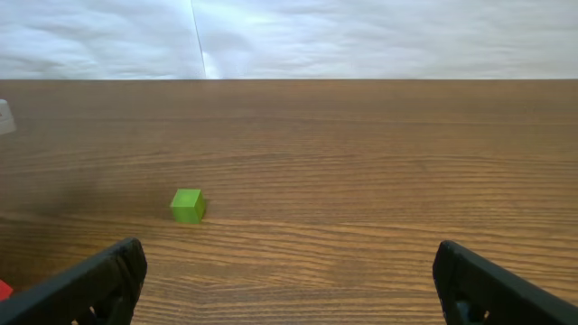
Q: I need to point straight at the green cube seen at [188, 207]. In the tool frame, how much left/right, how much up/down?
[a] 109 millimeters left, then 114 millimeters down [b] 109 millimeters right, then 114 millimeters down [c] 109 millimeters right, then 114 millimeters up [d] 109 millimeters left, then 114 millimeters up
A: a
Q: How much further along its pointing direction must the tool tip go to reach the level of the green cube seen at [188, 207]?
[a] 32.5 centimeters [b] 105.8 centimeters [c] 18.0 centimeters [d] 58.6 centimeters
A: c
